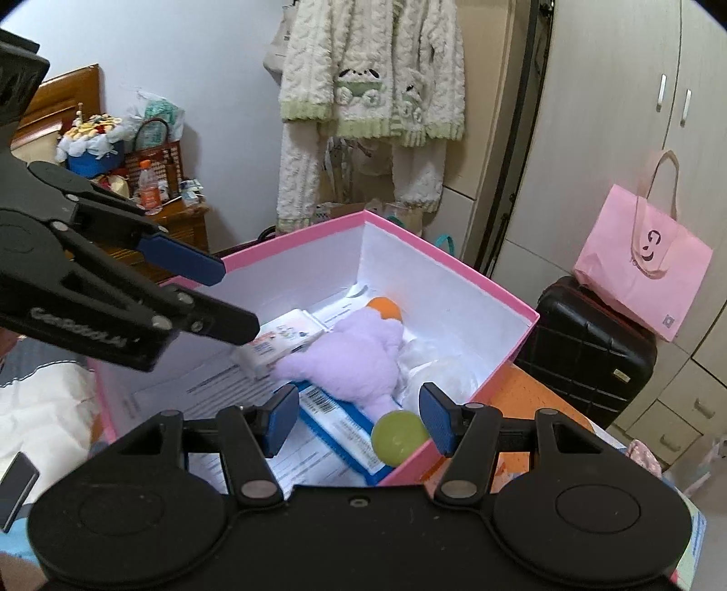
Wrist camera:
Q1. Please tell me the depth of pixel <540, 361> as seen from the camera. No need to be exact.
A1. 777 millimetres

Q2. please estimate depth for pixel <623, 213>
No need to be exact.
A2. 594 millimetres

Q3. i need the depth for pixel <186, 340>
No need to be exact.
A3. 270 millimetres

